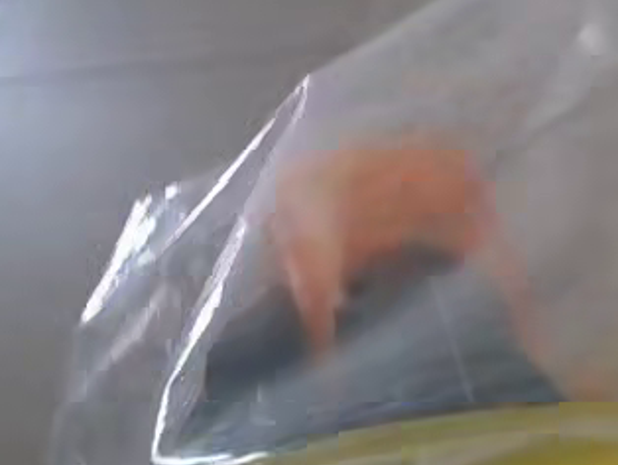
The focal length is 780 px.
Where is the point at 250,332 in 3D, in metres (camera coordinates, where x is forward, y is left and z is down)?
(0.164, 0.012, 0.021)

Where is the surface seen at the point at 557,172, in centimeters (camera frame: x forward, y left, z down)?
(18.4, -5.8, -1.4)

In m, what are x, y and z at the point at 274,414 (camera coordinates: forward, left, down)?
(0.146, 0.006, 0.034)

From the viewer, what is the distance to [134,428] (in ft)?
0.631

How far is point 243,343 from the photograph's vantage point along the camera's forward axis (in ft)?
0.528

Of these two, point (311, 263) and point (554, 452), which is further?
point (311, 263)

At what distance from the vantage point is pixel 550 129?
195 millimetres

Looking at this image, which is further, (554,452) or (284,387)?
(284,387)

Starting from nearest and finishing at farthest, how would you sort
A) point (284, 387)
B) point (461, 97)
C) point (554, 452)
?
point (554, 452) < point (284, 387) < point (461, 97)

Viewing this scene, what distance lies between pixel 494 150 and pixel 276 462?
133 millimetres

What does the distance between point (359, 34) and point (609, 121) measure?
13.4 cm

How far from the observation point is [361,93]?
224mm

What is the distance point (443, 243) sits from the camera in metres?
0.172

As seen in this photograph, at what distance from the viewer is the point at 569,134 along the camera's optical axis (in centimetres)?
19.1

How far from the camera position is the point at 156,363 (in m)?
0.202

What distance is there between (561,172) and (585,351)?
50 millimetres

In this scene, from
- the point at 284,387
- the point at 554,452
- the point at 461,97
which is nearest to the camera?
the point at 554,452

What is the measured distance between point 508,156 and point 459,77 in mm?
37

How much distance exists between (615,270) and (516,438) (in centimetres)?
10.0

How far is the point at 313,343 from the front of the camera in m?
0.157

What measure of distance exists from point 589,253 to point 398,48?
94 mm

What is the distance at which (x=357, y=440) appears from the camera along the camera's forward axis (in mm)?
78
